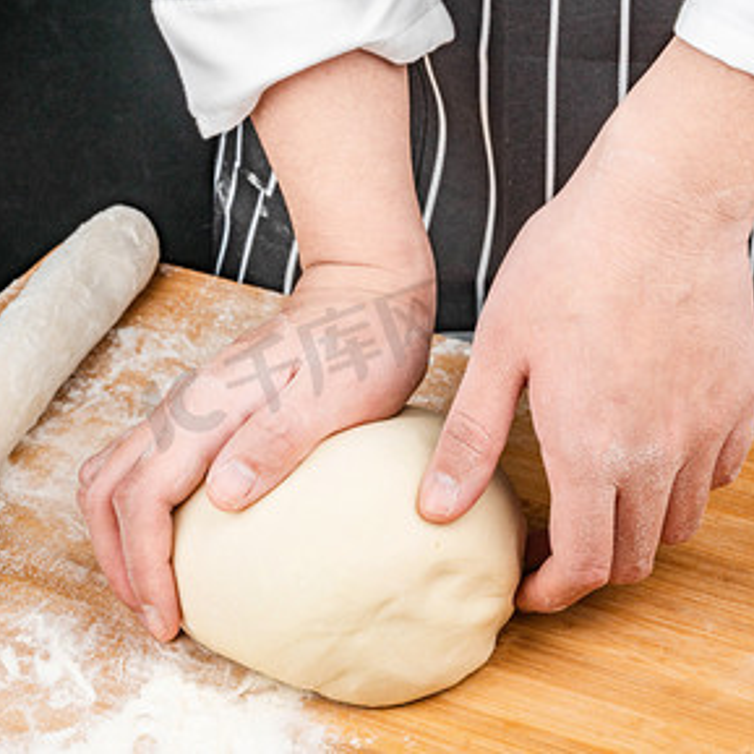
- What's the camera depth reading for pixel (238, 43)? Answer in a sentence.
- The z-distance from the camera to pixel (238, 43) is 78.0 cm.
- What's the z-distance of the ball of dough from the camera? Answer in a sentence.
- Relative to the camera, the ball of dough sits at a depth of 70.8 cm.
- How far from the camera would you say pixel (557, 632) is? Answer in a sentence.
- From where the picture was taken, pixel (557, 632) is about 75.7 cm away.
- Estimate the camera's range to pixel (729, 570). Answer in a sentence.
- The depth of pixel (729, 570) is 78.6 cm.
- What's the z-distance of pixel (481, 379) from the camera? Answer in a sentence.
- Pixel (481, 379) sits 69.7 cm from the camera.
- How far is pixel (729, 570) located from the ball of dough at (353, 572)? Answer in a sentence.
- The Euclidean distance from pixel (729, 570) to the ball of dough at (353, 572) measures 17.7 cm.
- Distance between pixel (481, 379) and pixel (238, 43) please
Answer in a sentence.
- Measured in 3D, the distance from pixel (481, 379) to pixel (238, 43) is 18.5 cm.
